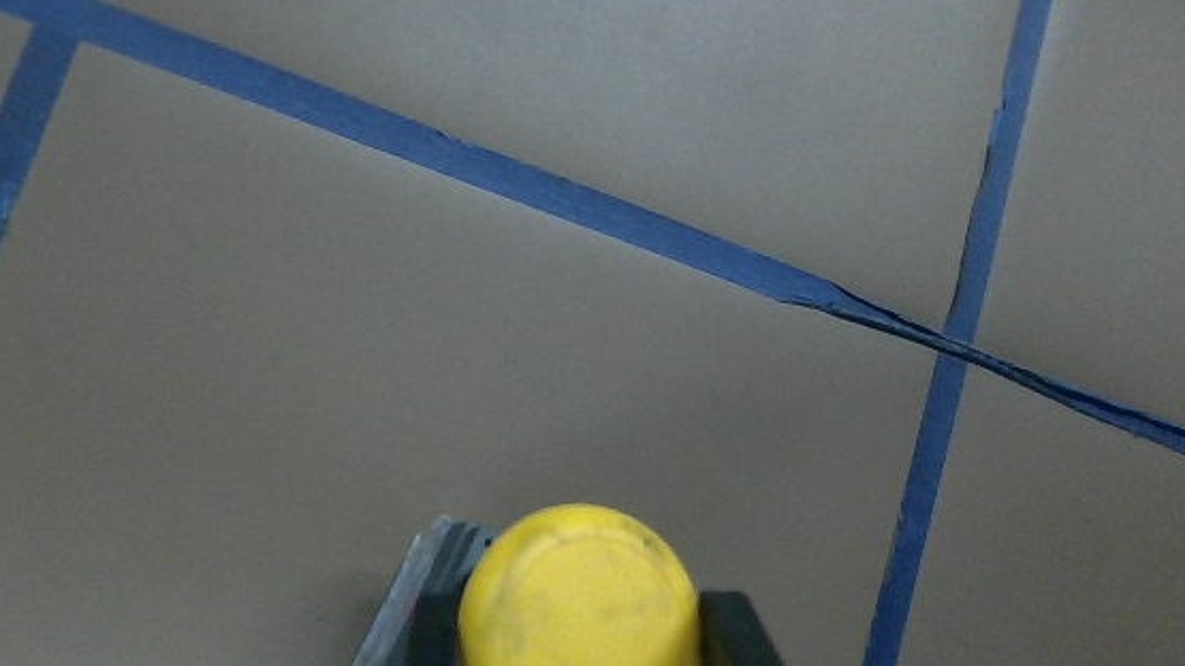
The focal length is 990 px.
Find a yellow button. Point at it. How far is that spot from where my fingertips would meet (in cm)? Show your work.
Where the fingertips would meet: at (579, 654), depth ≈ 16.0 cm
Yellow button: at (579, 632), depth ≈ 13.9 cm
Ahead = object depth − fingertip depth = 13.9 − 16.0 = -2.1 cm
Right of the fingertips ≈ -0.1 cm
Down from the fingertips ≈ -1.0 cm
Straight-line distance = √(ahead² + right² + down²) = √((-2.1)² + (-0.1)² + (-1.0)²) = 2.3 cm
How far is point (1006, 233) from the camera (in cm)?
27.8
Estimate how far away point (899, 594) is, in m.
0.26
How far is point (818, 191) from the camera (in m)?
0.26
